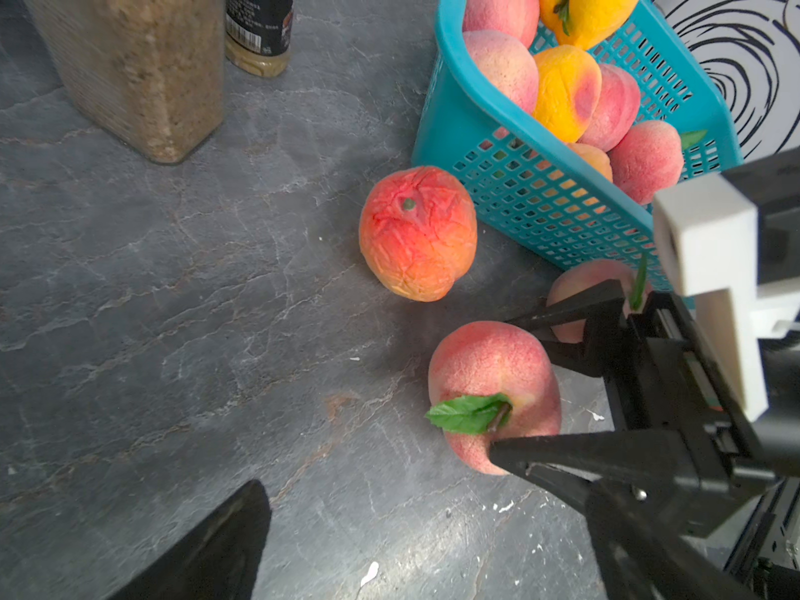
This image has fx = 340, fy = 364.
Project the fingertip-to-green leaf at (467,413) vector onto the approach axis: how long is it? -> 2.5in.
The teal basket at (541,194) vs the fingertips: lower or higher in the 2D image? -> Higher.
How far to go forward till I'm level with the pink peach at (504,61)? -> 8.1in.
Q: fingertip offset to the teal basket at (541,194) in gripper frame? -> Right by 2.9in, then up by 1.9in, then forward by 6.3in.
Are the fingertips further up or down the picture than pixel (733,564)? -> Up.
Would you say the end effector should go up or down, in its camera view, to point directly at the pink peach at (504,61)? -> Up.
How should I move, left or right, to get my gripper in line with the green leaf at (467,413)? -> Right.
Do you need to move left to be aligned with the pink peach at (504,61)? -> No.
